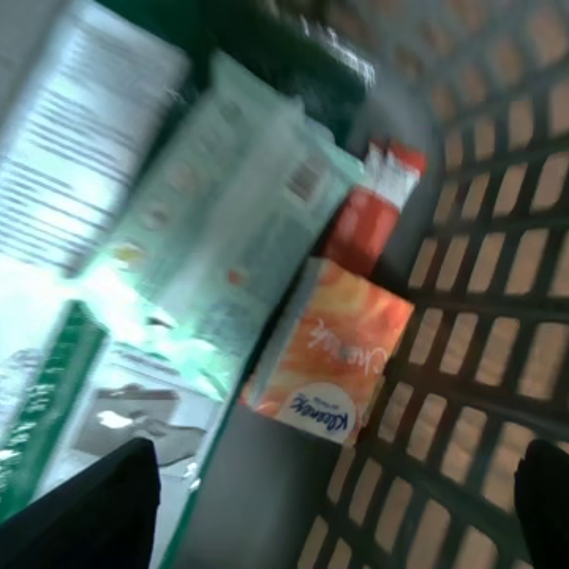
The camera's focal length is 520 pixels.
Operator: Gripper aimed at the orange tissue pack at (x=331, y=356), within 0.03 m?
Robot: No
Operator: How far is it, along the gripper's heading, from the fingertips to the orange tissue pack at (x=331, y=356) in m?
Robot: 0.117
